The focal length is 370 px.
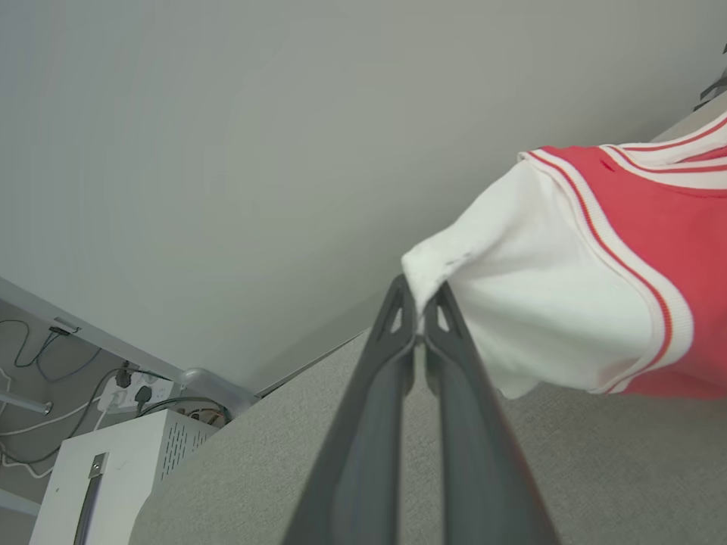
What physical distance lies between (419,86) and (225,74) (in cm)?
21.9

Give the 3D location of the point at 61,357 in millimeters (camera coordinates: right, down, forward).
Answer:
(-929, 263, 1217)

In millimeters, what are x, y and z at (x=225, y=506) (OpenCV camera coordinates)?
(-133, 226, 373)

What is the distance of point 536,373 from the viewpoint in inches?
5.47

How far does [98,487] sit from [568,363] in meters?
0.827

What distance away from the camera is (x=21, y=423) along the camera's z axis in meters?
1.097

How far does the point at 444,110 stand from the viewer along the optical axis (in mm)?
475

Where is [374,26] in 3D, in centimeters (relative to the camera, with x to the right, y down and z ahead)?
(1.1, -26.1, 38.0)

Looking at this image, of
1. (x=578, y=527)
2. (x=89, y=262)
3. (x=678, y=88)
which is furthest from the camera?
(x=678, y=88)

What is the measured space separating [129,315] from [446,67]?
52.3cm

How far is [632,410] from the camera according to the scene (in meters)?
0.274

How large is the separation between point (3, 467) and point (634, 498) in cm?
142.1

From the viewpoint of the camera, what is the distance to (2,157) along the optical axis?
0.355 m

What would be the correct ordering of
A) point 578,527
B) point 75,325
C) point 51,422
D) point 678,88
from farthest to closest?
point 51,422, point 678,88, point 75,325, point 578,527

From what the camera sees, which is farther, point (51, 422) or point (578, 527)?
point (51, 422)

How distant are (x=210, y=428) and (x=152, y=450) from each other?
0.111 metres

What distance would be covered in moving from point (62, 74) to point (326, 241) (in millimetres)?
331

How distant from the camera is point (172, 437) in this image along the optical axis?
709mm

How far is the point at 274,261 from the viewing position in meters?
0.547

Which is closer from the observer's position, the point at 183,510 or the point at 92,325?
the point at 183,510

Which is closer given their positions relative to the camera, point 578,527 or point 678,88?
point 578,527

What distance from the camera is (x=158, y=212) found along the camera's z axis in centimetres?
44.2

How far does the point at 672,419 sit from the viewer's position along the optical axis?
0.850ft
